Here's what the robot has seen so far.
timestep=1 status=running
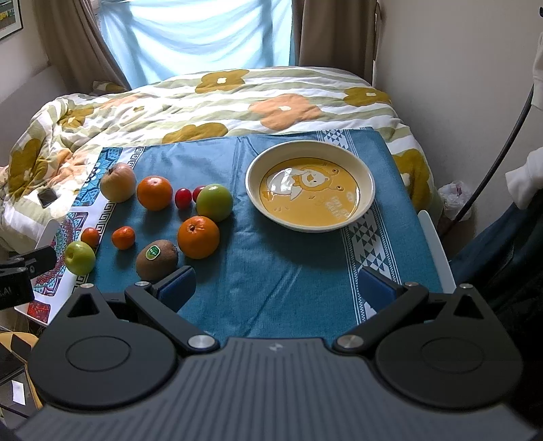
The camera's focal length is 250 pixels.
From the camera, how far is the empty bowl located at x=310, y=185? approx. 42 cm
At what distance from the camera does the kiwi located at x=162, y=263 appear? approx. 30 cm
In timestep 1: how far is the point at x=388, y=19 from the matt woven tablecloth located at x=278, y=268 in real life approx. 147 cm
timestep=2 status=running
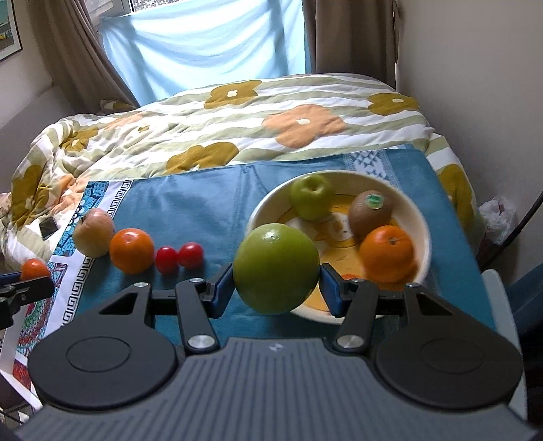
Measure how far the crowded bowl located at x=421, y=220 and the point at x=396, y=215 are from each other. approx. 4 cm
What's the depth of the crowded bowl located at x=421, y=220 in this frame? approx. 25 cm
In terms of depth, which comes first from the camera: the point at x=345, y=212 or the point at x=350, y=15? the point at x=345, y=212
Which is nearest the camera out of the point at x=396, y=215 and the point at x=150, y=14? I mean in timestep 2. the point at x=396, y=215
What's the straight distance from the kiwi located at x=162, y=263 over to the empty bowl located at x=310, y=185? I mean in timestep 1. approx. 26 cm
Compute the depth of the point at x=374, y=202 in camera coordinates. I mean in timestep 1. approx. 39 cm
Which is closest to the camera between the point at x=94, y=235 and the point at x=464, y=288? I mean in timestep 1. the point at x=464, y=288
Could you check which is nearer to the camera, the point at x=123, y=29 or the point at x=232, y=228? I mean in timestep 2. the point at x=232, y=228
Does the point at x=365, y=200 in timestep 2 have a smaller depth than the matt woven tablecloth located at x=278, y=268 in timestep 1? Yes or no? yes
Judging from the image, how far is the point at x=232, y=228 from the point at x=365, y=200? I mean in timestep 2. approx. 17 cm
